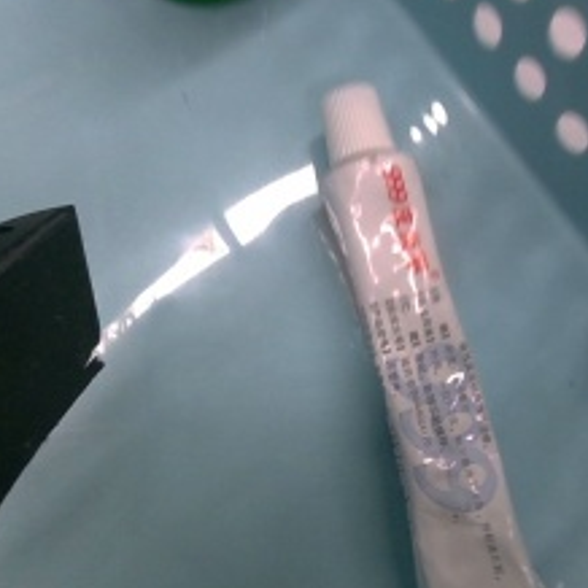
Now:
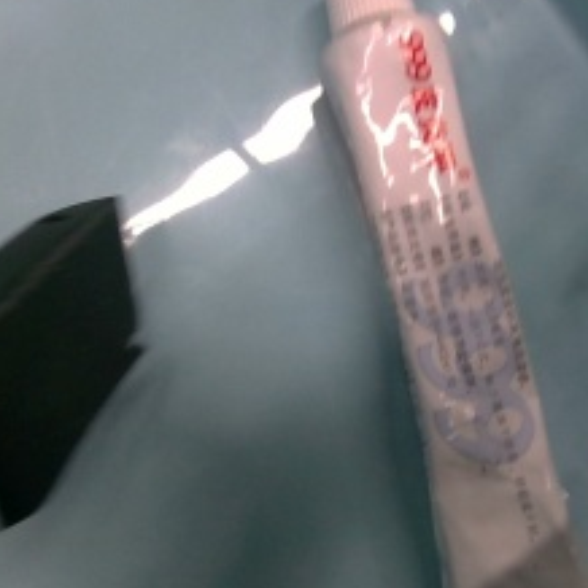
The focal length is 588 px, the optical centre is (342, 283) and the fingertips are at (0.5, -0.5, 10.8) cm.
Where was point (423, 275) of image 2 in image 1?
[403, 354]
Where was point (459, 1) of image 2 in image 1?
[431, 137]
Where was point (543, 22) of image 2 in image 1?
[497, 153]
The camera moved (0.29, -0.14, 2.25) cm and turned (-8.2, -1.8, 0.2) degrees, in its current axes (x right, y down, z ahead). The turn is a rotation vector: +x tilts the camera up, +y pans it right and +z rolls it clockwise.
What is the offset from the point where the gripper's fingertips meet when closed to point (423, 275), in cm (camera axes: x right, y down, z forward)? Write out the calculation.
Match in image 1: (403, 354)
Lens distortion: small
Without the rotation = (403, 354) rotated by (8.2, 1.8, -0.2) degrees = (421, 269)
Parallax in y = 269 - 275 = -6 px, too small to triangulate
Depth by eye ≈ 9.0 cm
Right of the camera = (x - centre x) * depth / focal length = (423 - 342) * 9.0 / 588 = 1.2 cm
Down from the camera = (y - centre y) * depth / focal length = (275 - 283) * 9.0 / 588 = -0.1 cm
From the fingertips = (right, down, depth) - fingertips = (1.2, -0.1, 9.0) - (0.5, -0.5, 10.8) = (0.7, 0.4, -1.8) cm
Between the fingers? yes
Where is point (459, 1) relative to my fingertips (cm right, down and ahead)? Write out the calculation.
Match in image 1: (431, 137)
Lens distortion: small
Without the rotation = (431, 137) rotated by (8.2, 1.8, -0.2) degrees = (454, 42)
Parallax in y = 42 - 1 = 41 px
Pixels from centre = 42 - 283 = -241 px
Depth = (focal length * move down - pixels from centre * move ahead) / parallax = (588 * (-0.14) - (-241) * 2.25) / 41 = (-82.32 - (-542.25)) / 41 = 459.93 / 41 = 11.2 cm
Right of the camera = (x - centre x) * depth / focal length = (459 - 342) * 11.2 / 588 = 2.2 cm
Down from the camera = (y - centre y) * depth / focal length = (1 - 283) * 11.2 / 588 = -5.4 cm
From the fingertips = (right, down, depth) - fingertips = (2.2, -5.4, 11.2) - (0.5, -0.5, 10.8) = (1.7, -4.9, 0.4) cm
Between the fingers? no
